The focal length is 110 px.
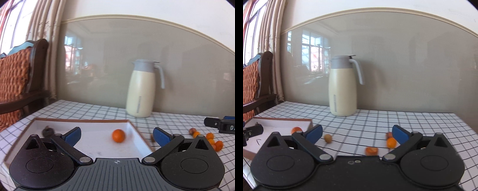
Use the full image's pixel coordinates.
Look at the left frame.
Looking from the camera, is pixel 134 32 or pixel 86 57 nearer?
pixel 134 32

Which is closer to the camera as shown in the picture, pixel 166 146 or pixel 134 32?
pixel 166 146

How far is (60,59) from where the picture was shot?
2.091 feet

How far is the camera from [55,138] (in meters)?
0.08

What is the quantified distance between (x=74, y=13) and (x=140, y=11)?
460 mm

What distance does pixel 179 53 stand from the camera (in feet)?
1.78

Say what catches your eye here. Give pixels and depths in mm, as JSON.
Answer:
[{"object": "white tray", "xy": [94, 121], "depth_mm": 350}]

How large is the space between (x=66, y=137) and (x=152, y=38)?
0.66m

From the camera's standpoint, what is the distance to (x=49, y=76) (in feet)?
2.04

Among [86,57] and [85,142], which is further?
[86,57]

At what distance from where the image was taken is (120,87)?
64.1 cm

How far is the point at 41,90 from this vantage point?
563 mm

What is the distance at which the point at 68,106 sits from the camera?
0.58 meters

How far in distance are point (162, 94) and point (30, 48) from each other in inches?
34.78

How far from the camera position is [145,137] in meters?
0.36

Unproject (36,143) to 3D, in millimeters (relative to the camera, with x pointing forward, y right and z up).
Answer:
(73, -72, -37)

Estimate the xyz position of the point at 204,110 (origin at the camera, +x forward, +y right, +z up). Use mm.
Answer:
(601, 630, -60)

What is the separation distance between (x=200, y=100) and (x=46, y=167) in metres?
0.82
